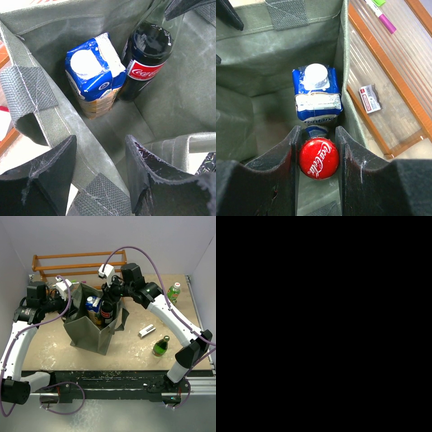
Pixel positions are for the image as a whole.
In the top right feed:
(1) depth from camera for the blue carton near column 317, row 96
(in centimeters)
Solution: ~22.1 cm
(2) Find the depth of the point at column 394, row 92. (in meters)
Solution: ~0.481 m
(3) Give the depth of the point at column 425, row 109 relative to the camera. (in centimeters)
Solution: ~32.4 cm
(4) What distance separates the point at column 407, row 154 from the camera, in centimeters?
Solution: ~45.4 cm
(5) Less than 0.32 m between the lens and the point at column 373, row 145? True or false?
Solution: false
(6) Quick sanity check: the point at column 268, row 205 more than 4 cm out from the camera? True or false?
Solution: true
